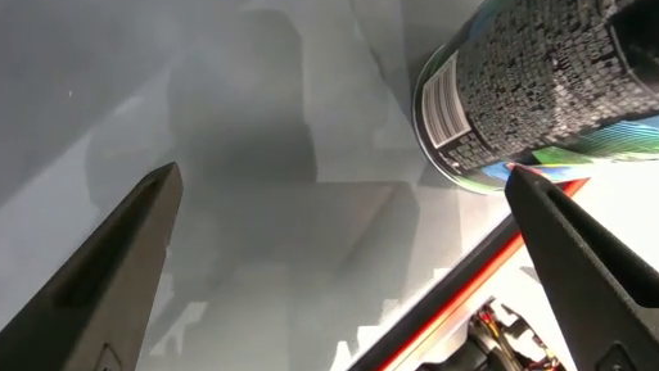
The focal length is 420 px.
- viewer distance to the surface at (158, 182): 4.5 inches
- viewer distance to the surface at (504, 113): 4.5 inches
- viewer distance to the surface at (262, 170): 6.6 inches
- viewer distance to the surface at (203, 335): 6.2 inches
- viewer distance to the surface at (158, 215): 4.3 inches
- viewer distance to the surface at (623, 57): 3.0 inches
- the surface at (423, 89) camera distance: 6.3 inches
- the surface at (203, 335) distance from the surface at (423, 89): 4.9 inches
